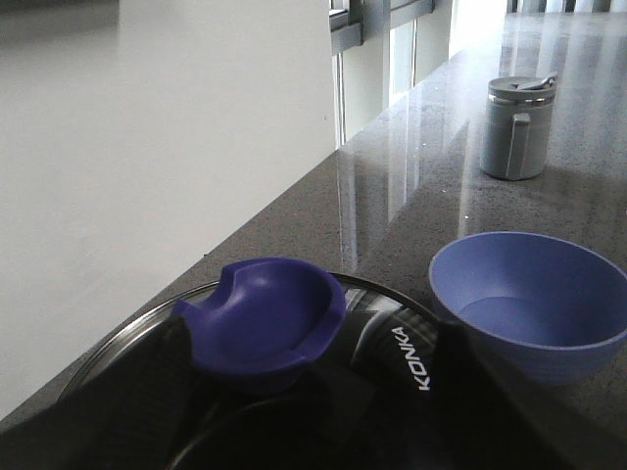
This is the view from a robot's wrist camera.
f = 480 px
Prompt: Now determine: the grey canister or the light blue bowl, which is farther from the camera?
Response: the grey canister

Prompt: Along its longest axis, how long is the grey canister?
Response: 5.5 inches

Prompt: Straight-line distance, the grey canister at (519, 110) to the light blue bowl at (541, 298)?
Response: 11.4 inches

